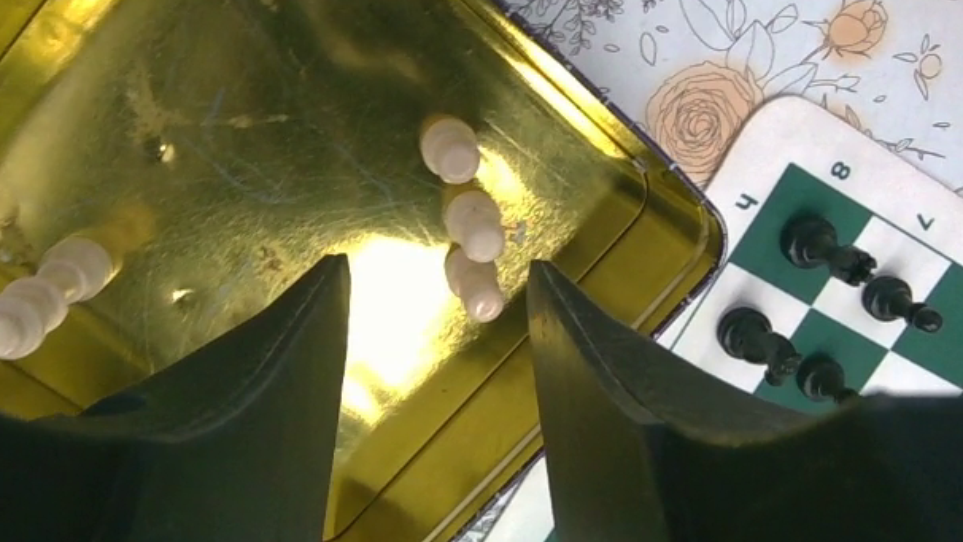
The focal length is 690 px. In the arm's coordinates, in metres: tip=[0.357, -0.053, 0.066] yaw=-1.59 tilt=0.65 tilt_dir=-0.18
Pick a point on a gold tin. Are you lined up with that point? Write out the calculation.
Gold tin: at (188, 48)
Where the gripper would land if lowered straight down: (420, 206)
Offset right in the image ≈ -0.064 m
Offset up in the image ≈ 0.047 m
Image right, in the arm's axes = (cos(yaw), sin(yaw)) = (cos(-1.59), sin(-1.59)) = (-0.019, -1.000)
Image up, in the arm's axes = (-sin(yaw), cos(yaw)) = (1.000, -0.019)
Move = offset right * image right + offset up * image up = -0.064 * (-0.019, -1.000) + 0.047 * (1.000, -0.019) = (0.048, 0.063) m
New position = tip + move = (0.357, -0.053) + (0.048, 0.063) = (0.405, 0.010) m
Distance to move = sqrt(0.048^2 + 0.063^2) = 0.079 m
Lined up (within 0.02 m)? 0.079 >= 0.02, so no
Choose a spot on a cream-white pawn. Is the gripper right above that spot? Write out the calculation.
Cream-white pawn: at (474, 278)
Where the gripper would land if lowered straight down: (420, 206)
Offset right in the image ≈ 0.013 m
Offset up in the image ≈ -0.016 m
Image right, in the arm's axes = (cos(yaw), sin(yaw)) = (cos(-1.59), sin(-1.59)) = (-0.019, -1.000)
Image up, in the arm's axes = (-sin(yaw), cos(yaw)) = (1.000, -0.019)
Move = offset right * image right + offset up * image up = 0.013 * (-0.019, -1.000) + (-0.016) * (1.000, -0.019) = (-0.016, -0.013) m
New position = tip + move = (0.357, -0.053) + (-0.016, -0.013) = (0.341, -0.066) m
Distance to move = sqrt((-0.016)^2 + (-0.013)^2) = 0.021 m
Lined up (within 0.02 m)? 0.021 >= 0.02, so no
